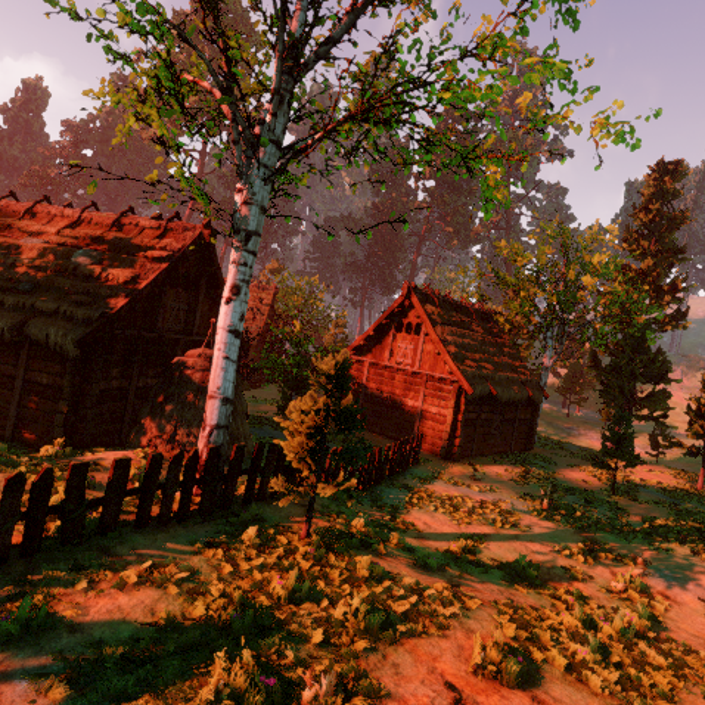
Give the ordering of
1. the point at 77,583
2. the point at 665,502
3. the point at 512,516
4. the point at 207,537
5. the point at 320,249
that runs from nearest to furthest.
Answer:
the point at 77,583 < the point at 207,537 < the point at 512,516 < the point at 665,502 < the point at 320,249

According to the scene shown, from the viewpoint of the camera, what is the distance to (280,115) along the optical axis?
1028 cm

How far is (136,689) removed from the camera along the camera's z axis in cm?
477

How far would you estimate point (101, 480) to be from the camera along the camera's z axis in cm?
1078

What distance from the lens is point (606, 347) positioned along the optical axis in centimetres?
3626

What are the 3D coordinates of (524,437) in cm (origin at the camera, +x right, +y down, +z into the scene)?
(989, 481, 2637)

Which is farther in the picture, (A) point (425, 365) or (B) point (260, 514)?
(A) point (425, 365)

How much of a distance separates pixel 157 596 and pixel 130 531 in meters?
2.17

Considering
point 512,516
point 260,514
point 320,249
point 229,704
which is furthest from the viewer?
point 320,249

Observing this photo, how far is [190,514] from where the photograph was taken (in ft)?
31.5

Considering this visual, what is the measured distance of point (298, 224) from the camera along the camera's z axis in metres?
79.5

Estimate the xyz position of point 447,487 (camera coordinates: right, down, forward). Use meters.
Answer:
(3.49, 4.84, 16.97)

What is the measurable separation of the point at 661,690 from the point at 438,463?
1449cm

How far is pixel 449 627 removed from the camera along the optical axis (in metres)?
6.90

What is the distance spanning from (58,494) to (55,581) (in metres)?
3.00

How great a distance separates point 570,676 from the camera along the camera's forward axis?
6.10m

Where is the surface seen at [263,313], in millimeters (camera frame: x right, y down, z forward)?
(-7103, -3259, 39240)

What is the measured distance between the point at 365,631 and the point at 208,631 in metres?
1.95

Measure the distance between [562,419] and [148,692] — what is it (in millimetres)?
51638

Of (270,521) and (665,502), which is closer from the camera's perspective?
(270,521)

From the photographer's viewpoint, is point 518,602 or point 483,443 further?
point 483,443

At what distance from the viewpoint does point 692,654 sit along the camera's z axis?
7424mm

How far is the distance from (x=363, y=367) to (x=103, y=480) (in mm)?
16379
